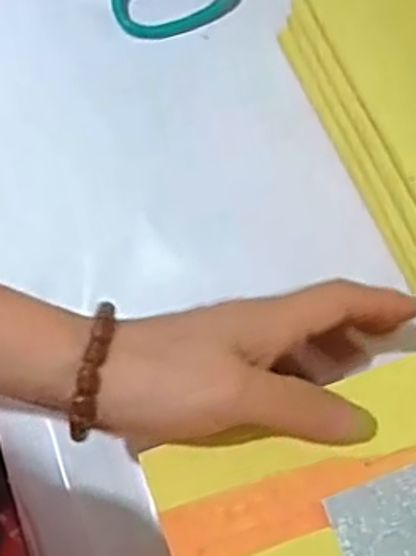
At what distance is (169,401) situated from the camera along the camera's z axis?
1.079 feet

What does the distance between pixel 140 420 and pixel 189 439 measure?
26 millimetres

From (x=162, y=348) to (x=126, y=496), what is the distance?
10.8cm

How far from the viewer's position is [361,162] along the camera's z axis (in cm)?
43.0

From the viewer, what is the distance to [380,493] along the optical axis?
35.6cm

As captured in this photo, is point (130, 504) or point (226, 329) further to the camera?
point (130, 504)

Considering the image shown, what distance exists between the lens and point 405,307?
14.96 inches

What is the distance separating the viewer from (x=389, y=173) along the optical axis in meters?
0.42

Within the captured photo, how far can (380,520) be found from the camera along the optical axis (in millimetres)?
354

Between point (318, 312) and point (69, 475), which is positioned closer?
point (318, 312)

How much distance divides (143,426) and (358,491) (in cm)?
8.9

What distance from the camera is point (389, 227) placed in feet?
1.37

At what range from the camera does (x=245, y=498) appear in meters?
0.36

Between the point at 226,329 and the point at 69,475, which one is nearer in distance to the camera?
the point at 226,329

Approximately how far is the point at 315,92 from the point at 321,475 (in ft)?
0.62

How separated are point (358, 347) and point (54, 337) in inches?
5.72

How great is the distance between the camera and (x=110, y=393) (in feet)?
1.08

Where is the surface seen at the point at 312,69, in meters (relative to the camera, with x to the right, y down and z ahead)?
(0.050, -0.100, 0.441)

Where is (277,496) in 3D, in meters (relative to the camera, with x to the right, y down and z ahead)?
(0.027, 0.085, 0.357)

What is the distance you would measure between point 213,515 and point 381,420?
0.08 meters

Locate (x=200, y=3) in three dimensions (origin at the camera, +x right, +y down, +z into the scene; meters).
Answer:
(-0.004, -0.144, 0.486)
